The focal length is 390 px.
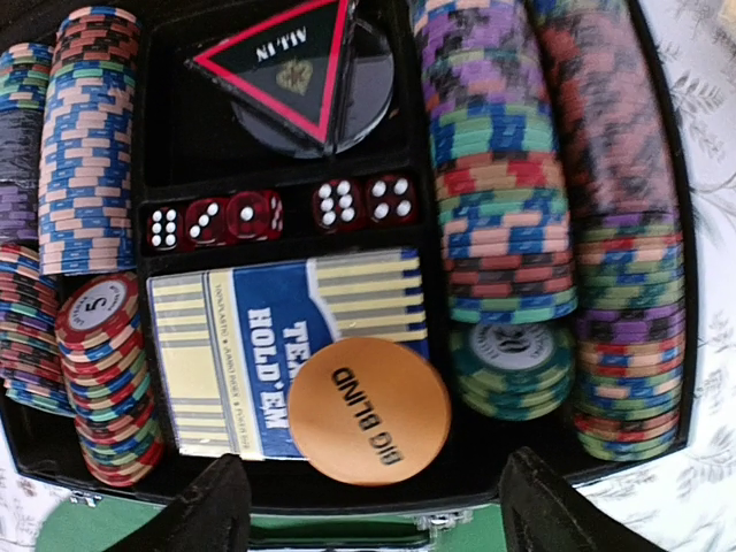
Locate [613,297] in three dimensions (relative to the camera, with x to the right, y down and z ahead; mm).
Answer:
(72, 7, 100)

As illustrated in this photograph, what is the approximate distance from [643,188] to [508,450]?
93mm

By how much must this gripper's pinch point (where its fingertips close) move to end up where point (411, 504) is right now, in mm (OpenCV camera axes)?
(11, 20, 14)

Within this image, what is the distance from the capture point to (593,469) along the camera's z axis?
0.336 feet

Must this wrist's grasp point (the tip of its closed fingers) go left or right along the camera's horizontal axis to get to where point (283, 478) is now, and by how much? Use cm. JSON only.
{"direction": "left", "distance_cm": 3.0}

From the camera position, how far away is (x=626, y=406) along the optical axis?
9.8 cm

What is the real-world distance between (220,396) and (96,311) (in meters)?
0.06

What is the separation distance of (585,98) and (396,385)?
0.10m

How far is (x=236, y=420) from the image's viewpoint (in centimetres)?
11.8

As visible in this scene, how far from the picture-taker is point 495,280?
0.10 metres

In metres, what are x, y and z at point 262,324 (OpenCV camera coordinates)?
(-0.033, 0.016, 0.116)

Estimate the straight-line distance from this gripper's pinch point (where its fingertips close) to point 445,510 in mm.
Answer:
36

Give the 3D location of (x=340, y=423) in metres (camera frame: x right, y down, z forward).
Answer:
(-0.009, 0.045, 0.112)

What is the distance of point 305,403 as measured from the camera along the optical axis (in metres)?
0.11

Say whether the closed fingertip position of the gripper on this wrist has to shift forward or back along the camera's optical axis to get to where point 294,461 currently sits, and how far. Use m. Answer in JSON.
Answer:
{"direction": "forward", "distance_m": 0.025}

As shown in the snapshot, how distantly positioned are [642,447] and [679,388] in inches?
0.94

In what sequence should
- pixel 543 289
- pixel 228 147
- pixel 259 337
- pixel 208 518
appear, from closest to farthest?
pixel 208 518
pixel 543 289
pixel 259 337
pixel 228 147

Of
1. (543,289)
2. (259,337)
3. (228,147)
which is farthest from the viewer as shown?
(228,147)

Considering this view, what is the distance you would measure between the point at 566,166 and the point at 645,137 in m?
0.03

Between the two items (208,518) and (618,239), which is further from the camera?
(618,239)

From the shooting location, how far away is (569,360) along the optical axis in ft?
0.35

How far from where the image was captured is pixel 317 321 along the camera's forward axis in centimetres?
11.4

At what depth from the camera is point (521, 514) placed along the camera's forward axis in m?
0.08

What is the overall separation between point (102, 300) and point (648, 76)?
205 mm

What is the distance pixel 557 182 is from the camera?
0.10m

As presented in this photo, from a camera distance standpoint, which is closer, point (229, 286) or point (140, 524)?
point (229, 286)

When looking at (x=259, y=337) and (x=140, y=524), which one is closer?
(x=259, y=337)
